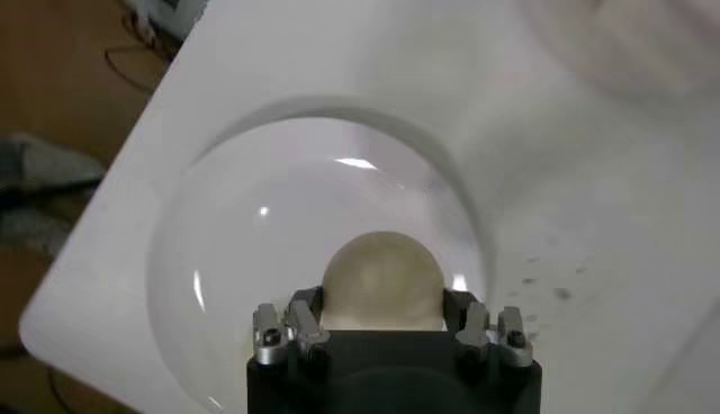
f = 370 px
Question: Is point <671, 30> less than 800 millimeters from the camera? (yes/no)
Answer: yes

Question: How far into the scene is the plate at <225, 236>, counting from the camera, in mm?
Answer: 359 millimeters

Question: Taking 200 millimeters as the threshold, is point <263, 165> beyond it from the camera? (yes/no)
Answer: yes

